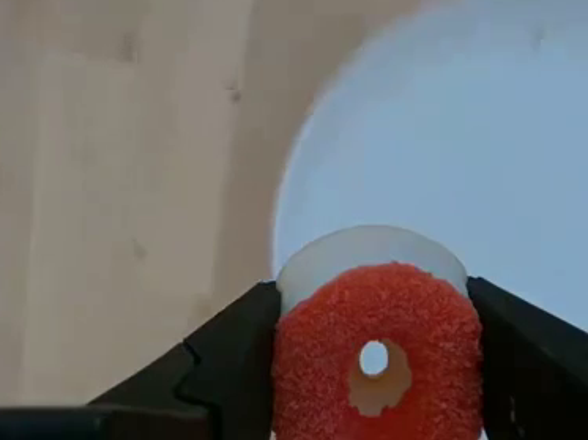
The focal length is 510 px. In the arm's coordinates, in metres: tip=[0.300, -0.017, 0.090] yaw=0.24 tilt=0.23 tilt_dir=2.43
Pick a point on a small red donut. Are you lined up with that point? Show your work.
Small red donut: at (379, 371)
Where the gripper would land: (364, 291)
Offset right in the image ≈ 0.003 m
Offset up in the image ≈ -0.008 m
Image right, in the arm's axes = (cos(yaw), sin(yaw)) = (cos(0.24), sin(0.24)) = (0.971, 0.238)
Image up, in the arm's axes = (-sin(yaw), cos(yaw)) = (-0.238, 0.971)
Move = offset right * image right + offset up * image up = 0.003 * (0.971, 0.238) + (-0.008) * (-0.238, 0.971) = (0.005, -0.007) m
New position = tip + move = (0.300, -0.017) + (0.005, -0.007) = (0.305, -0.024) m
Distance to move = sqrt(0.005^2 + (-0.007)^2) = 0.009 m
Lined up (within 0.02 m)? 0.009 < 0.02, so yes
